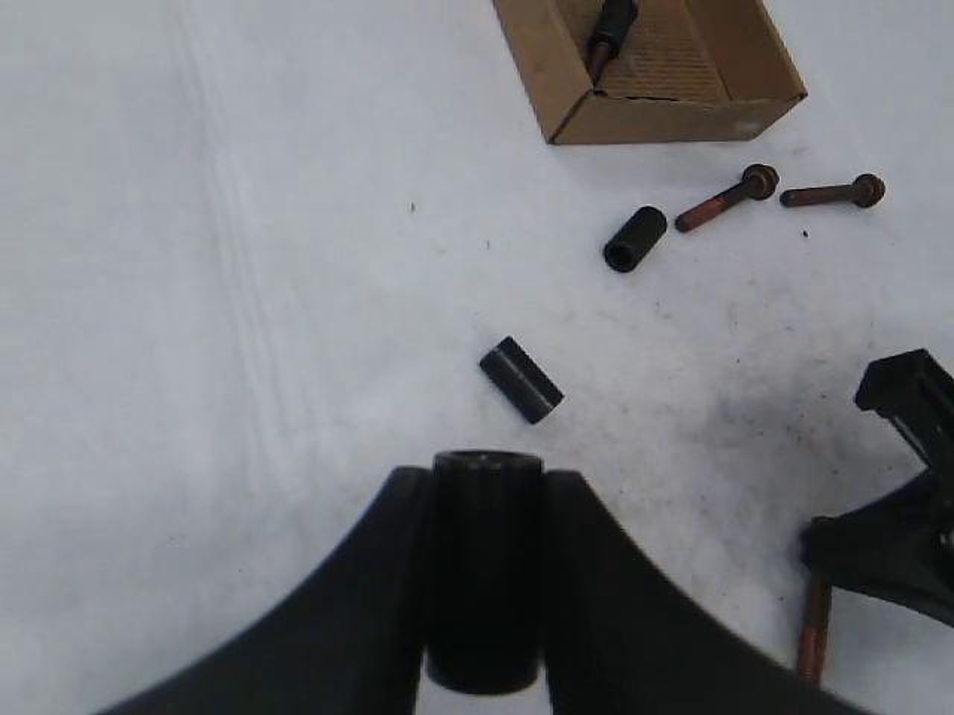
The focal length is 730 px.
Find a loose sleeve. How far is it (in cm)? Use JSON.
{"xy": [523, 380], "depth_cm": 28.9}
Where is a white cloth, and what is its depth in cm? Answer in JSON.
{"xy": [224, 374], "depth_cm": 26.0}
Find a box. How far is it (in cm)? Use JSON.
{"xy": [686, 115], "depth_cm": 38.2}
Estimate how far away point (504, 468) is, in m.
0.11
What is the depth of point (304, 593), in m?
0.08
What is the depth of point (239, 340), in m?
0.27
